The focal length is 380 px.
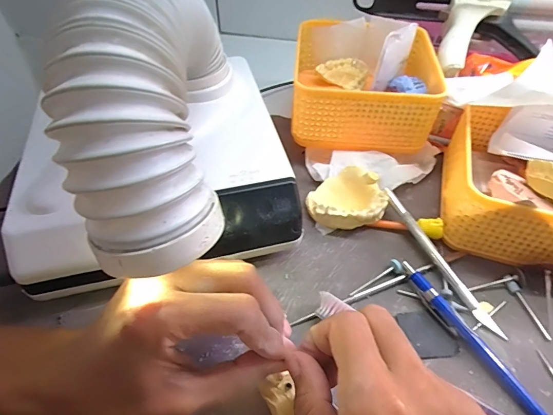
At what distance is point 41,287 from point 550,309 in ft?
1.168

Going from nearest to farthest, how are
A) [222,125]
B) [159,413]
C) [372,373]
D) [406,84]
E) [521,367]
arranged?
[372,373] → [159,413] → [521,367] → [222,125] → [406,84]

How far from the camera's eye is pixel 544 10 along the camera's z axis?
15.89 inches

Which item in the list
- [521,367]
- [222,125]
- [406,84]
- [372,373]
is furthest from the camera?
[406,84]

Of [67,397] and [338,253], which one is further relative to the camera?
[338,253]

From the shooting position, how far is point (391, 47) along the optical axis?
35.0 centimetres

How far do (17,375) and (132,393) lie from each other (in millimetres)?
73

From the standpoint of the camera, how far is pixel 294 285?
0.288m

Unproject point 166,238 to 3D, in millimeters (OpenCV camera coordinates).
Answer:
(-48, 13, 163)

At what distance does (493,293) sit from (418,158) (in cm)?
14.1

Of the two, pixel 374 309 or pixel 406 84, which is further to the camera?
pixel 406 84

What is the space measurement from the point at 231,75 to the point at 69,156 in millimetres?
202

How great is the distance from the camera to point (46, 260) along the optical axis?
246mm

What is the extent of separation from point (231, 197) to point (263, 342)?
0.107 m

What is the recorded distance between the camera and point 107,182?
5.86 inches

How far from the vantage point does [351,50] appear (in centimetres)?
40.0

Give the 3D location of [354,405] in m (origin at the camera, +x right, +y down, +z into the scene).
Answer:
(0.030, 0.075, 0.143)

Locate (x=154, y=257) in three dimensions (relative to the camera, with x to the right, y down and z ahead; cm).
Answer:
(-5.3, 2.2, 16.3)

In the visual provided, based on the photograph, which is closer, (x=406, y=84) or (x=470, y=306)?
(x=470, y=306)

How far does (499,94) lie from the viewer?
0.284 metres

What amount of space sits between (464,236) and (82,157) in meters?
0.266

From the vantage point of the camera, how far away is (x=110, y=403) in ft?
0.600

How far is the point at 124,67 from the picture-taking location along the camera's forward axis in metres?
0.156
